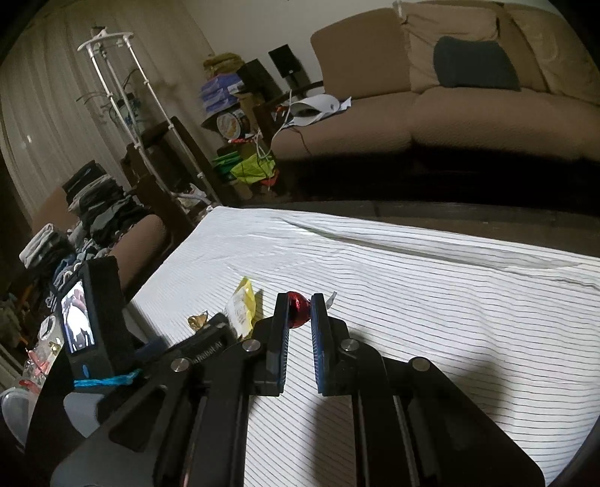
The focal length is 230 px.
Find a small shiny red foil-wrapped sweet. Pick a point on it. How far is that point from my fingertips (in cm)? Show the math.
Where the fingertips would meet: at (300, 305), depth: about 12.9 cm
Small shiny red foil-wrapped sweet: at (299, 303), depth: about 11.9 cm
Ahead = object depth - fingertip depth = 11.9 - 12.9 = -1.0 cm
Right of the fingertips: about -0.1 cm
Down from the fingertips: about -0.4 cm
Total distance = sqrt(ahead^2 + right^2 + down^2) = sqrt((-1.0)^2 + (-0.1)^2 + (-0.4)^2) = 1.1 cm
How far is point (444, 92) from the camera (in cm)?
60.8
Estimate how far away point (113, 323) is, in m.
0.098
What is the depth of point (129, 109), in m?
0.808
